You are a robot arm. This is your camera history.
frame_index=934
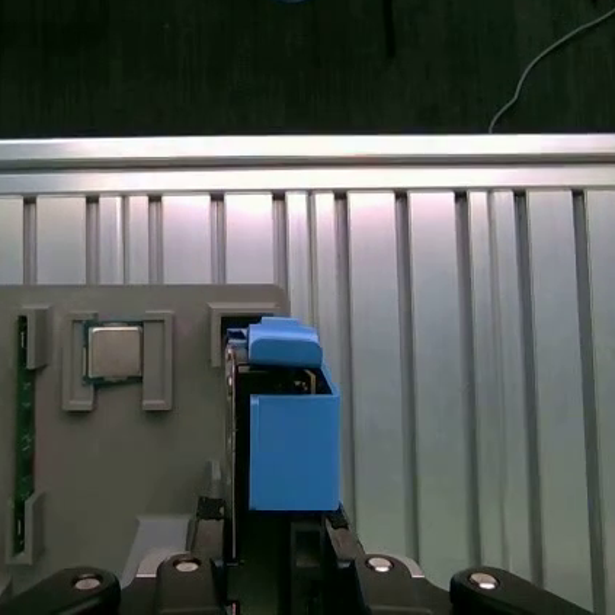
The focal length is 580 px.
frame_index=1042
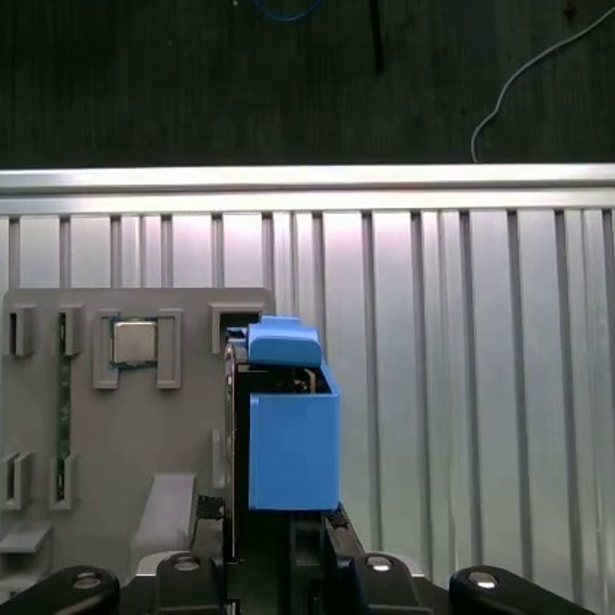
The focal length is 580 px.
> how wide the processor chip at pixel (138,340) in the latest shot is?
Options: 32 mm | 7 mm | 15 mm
32 mm
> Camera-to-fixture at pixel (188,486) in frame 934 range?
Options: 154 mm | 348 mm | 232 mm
348 mm
